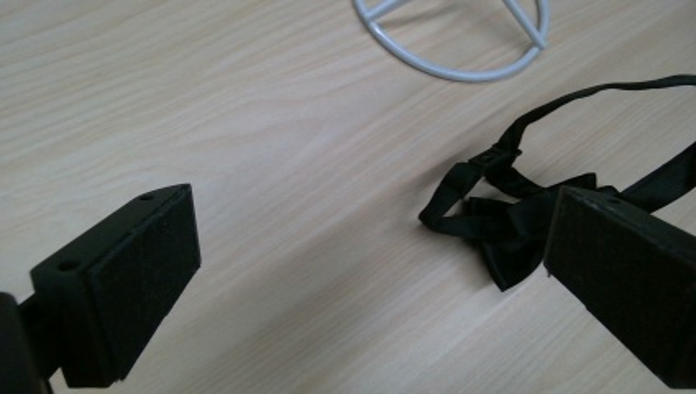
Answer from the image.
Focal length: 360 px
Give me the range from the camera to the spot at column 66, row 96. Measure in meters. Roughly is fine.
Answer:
about 0.17 meters
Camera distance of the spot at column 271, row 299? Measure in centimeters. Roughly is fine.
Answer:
about 16 centimeters
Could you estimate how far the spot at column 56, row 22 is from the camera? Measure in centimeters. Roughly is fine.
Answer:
about 19 centimeters
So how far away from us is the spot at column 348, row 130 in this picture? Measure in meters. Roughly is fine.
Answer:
about 0.19 meters
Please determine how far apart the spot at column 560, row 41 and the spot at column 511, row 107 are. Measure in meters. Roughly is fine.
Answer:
about 0.07 meters
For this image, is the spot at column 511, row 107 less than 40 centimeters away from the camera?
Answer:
yes
